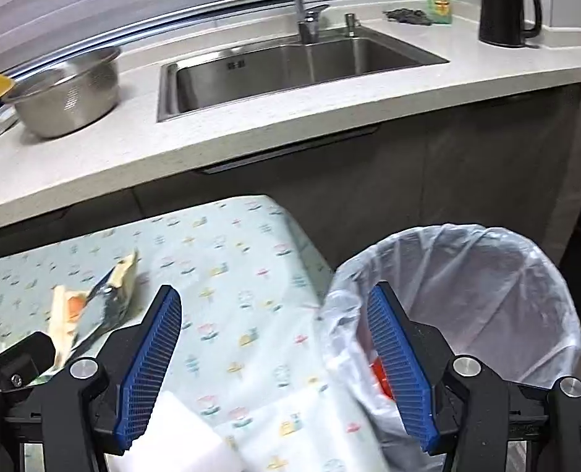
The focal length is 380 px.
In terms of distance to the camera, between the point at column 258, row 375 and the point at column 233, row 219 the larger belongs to the point at column 233, row 219.
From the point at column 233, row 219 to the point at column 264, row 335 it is 7.3 in.
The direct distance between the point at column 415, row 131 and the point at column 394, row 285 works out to 12.4 in.
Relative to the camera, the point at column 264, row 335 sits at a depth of 13.6 in.
